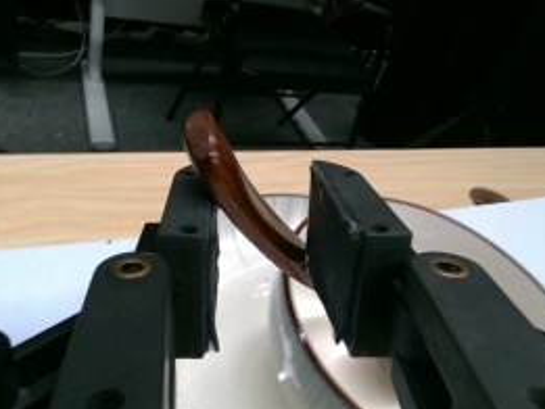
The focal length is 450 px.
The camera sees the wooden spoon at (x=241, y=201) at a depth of 98 millimetres.
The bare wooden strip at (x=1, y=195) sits 266 millimetres from the camera.
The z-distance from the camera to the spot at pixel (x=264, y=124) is 1649 millimetres.
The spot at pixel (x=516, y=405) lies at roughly 52 millimetres from the camera.
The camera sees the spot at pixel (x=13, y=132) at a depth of 1280 millimetres.
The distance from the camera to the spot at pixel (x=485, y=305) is 68 millimetres.
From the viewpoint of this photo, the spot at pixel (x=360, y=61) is 1161 millimetres away.
